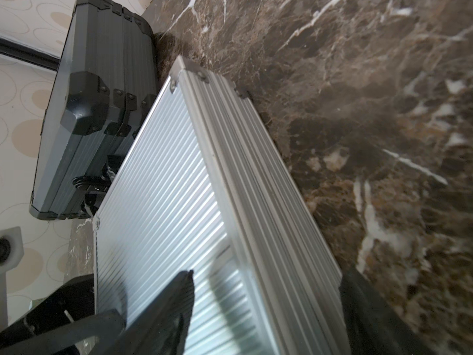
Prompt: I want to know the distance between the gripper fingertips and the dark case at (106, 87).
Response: About 27.6 centimetres

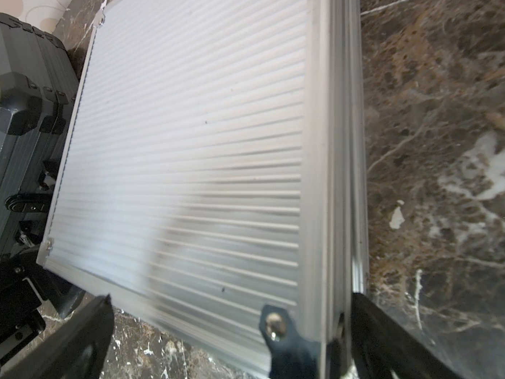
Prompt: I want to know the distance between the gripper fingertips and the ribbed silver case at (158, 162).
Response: About 7.8 centimetres

